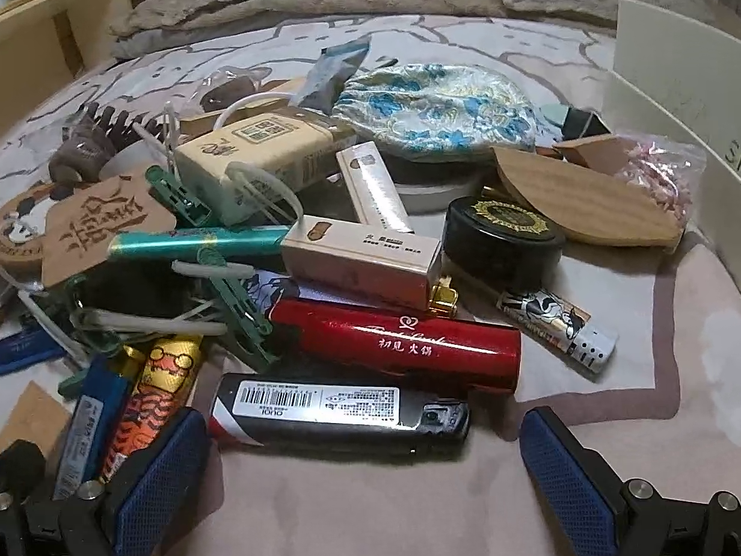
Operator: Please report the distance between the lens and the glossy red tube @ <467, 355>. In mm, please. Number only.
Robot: 104
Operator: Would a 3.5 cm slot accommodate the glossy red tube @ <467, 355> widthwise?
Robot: yes
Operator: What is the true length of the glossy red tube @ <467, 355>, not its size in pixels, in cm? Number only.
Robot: 7.2
